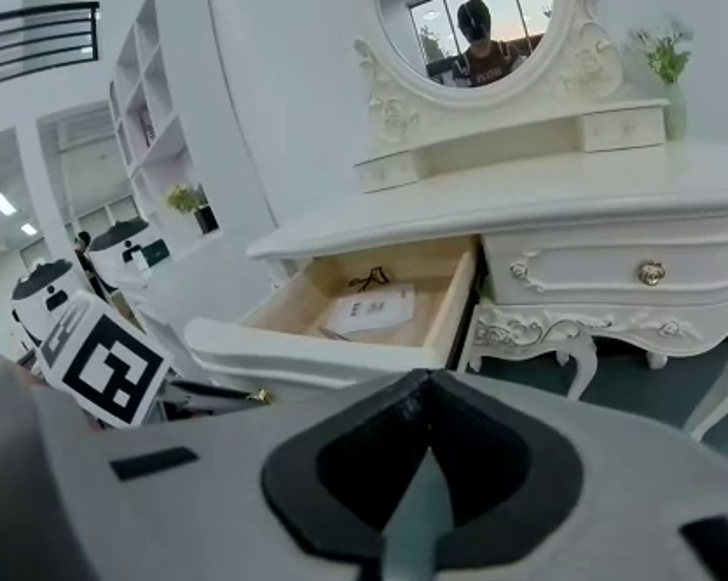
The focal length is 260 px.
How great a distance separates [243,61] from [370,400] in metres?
1.277

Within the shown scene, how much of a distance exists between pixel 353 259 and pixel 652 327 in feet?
1.684

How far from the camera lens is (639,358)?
23.78 inches

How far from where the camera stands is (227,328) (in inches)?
13.48

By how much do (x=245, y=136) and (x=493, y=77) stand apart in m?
1.020

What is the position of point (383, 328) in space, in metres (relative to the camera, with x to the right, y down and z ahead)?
(0.027, 0.057, 0.394)

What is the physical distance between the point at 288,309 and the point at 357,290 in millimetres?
131

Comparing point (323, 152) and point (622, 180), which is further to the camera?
point (323, 152)

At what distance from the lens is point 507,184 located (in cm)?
33.8

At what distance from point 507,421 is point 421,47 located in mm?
793

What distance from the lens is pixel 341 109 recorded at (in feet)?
2.347

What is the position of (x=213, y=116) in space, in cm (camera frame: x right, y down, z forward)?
(-65.4, -66.5, 90.3)

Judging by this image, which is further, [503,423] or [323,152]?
[323,152]

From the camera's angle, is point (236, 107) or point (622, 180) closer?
point (622, 180)

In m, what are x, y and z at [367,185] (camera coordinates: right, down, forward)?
(0.002, -0.272, 0.656)

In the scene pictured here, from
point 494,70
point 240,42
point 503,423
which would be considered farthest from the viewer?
point 240,42

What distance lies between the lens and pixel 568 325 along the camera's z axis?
0.300m

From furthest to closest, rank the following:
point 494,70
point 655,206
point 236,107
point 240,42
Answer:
1. point 236,107
2. point 240,42
3. point 494,70
4. point 655,206

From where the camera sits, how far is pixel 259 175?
1.091 m

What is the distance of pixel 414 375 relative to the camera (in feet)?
0.344

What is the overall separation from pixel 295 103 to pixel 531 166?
81.5 centimetres

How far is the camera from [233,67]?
2.790ft

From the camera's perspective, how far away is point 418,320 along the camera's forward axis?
0.378 metres
